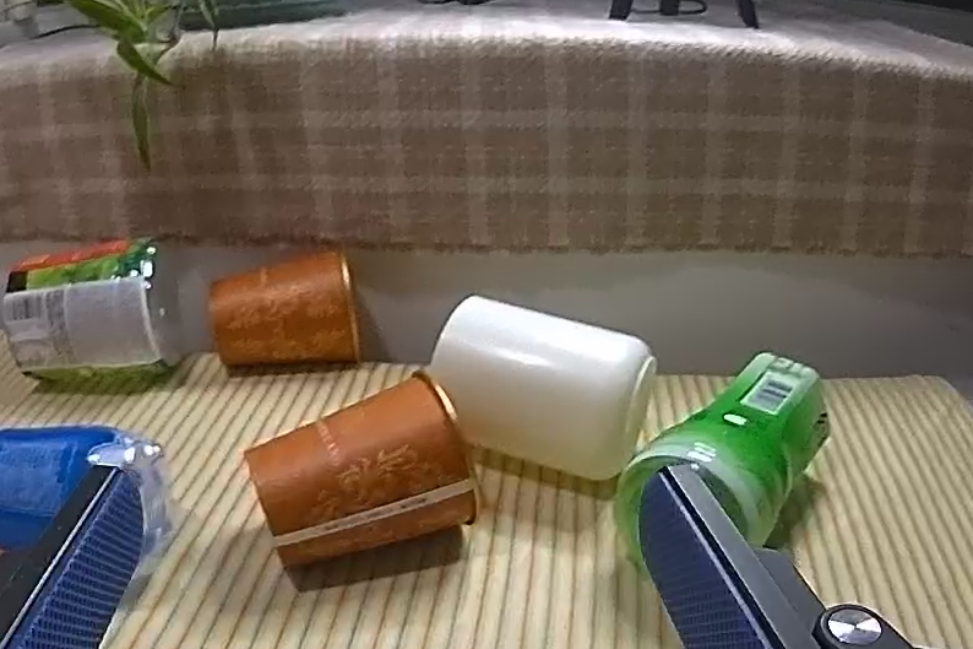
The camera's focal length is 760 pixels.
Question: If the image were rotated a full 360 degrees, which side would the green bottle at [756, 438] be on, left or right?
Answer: right

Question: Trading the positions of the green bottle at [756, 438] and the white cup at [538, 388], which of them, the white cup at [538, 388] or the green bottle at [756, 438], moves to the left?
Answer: the green bottle

